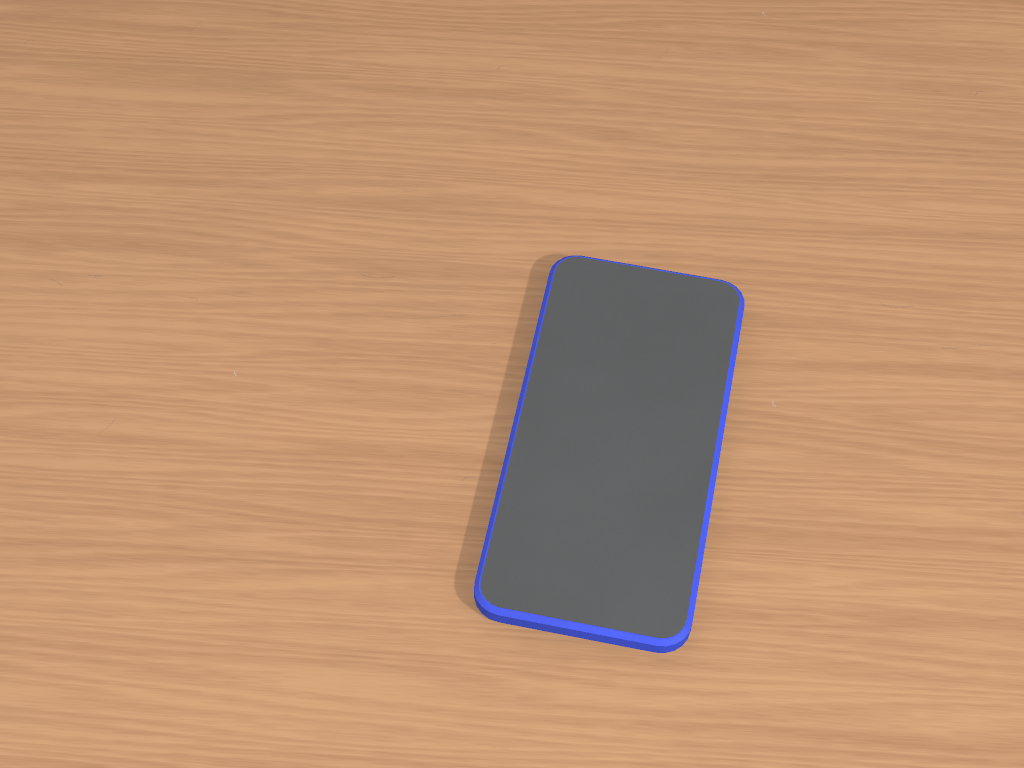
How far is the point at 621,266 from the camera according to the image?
622 millimetres

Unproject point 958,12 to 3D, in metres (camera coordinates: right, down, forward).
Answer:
(0.177, -0.147, 0.704)

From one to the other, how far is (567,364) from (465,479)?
0.175 feet

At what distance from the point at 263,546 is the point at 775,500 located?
6.58 inches

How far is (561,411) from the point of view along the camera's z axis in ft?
1.932

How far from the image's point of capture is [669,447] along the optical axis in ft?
1.910

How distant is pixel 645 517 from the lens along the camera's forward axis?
0.568 metres

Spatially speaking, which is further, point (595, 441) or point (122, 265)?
point (122, 265)

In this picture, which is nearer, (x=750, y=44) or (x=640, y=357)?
(x=640, y=357)

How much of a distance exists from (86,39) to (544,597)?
29.9 cm

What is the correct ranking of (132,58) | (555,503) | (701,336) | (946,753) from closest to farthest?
(946,753) → (555,503) → (701,336) → (132,58)

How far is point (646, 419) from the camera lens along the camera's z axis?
588mm

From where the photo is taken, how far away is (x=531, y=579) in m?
0.555

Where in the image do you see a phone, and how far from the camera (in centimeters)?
(613, 456), 58.0 centimeters

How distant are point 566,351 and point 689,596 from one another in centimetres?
9.9

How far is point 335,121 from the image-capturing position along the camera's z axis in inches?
26.29

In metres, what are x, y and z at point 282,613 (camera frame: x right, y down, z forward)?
(-0.072, 0.072, 0.556)

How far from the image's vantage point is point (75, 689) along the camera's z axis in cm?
54.1
